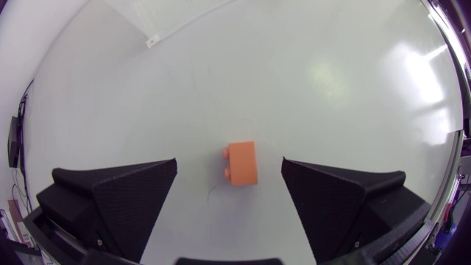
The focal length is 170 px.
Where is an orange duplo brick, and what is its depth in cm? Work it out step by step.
Position in the image: (241, 163)
Endpoints: (239, 141), (241, 185)
Apparent span = √((241 − 239)² + (185 − 141)²) = 44 px
Real span ≈ 3.2 cm
Distance from the camera = focal length × real span ÷ apparent span = 170 × 3.2 ÷ 44 = 12.4 cm
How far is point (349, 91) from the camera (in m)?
0.144
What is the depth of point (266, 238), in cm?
12.9
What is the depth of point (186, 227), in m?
0.139
